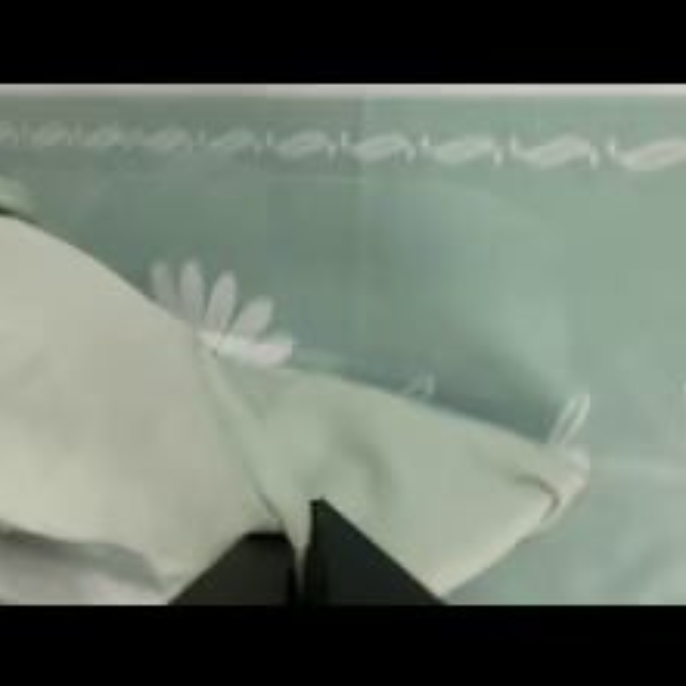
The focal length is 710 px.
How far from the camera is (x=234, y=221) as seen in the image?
1.102 ft

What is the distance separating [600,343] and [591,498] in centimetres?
6.7

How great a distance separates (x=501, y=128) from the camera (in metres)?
0.29

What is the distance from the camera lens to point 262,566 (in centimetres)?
14.5

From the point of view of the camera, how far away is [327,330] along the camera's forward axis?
33.1 cm

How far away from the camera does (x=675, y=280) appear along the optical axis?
27.3cm

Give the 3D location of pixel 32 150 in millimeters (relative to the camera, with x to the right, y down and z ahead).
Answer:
(-158, -98, 360)

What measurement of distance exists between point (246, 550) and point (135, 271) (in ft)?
0.78

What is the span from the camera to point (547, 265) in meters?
0.29

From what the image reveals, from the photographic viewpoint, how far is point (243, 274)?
0.34m

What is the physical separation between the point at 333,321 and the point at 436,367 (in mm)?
52

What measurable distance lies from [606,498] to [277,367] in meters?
0.15

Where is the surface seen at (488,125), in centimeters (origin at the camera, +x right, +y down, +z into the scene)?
(5.6, -8.4, 28.8)

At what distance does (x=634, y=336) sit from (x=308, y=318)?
0.14 meters

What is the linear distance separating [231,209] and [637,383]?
19.1cm

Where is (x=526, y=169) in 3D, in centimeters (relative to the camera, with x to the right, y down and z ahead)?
(7.0, -6.7, 28.5)

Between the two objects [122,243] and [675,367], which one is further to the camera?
[122,243]

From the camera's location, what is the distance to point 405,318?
0.32m

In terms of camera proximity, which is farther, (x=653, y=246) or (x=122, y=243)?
(x=122, y=243)

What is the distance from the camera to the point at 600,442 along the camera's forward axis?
29.3cm

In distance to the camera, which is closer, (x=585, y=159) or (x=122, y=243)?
(x=585, y=159)
